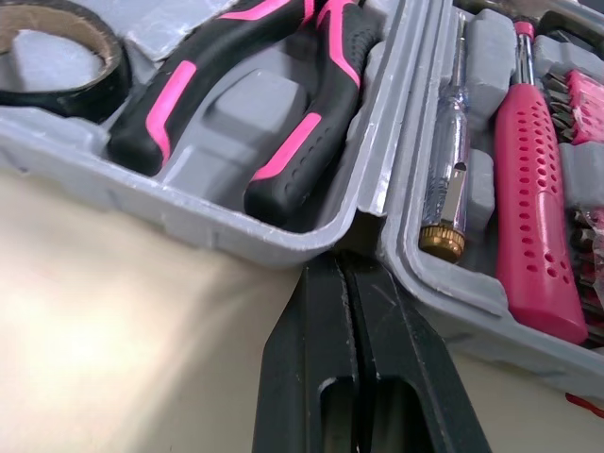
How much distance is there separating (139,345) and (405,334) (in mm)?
59

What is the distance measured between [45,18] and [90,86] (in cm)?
2.7

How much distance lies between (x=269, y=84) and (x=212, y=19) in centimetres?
2.4

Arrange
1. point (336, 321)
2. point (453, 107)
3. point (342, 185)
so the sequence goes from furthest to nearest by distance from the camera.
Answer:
point (453, 107) > point (342, 185) > point (336, 321)

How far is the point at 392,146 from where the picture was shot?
0.098 metres

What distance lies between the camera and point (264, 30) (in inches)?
4.43

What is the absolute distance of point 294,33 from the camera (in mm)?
131

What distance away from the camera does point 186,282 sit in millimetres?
90

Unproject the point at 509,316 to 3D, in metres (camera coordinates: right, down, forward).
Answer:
(0.046, 0.019, 0.082)

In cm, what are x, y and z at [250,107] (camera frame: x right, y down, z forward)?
(-1.5, -3.5, 10.7)

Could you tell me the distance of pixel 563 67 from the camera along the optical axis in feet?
0.518

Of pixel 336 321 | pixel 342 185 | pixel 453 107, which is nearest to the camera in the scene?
pixel 336 321

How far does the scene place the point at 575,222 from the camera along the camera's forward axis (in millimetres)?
114

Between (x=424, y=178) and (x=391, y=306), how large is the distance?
4.4 cm

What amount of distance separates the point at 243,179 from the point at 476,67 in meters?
0.100

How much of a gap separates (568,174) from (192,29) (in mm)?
130

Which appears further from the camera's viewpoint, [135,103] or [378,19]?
[378,19]

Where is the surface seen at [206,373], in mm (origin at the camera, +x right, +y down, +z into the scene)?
(-22, 32, 82)

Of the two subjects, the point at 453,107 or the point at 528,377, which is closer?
the point at 528,377

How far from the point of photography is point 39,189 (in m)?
0.092

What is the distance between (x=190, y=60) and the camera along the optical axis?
3.63 inches

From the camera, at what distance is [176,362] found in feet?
0.271
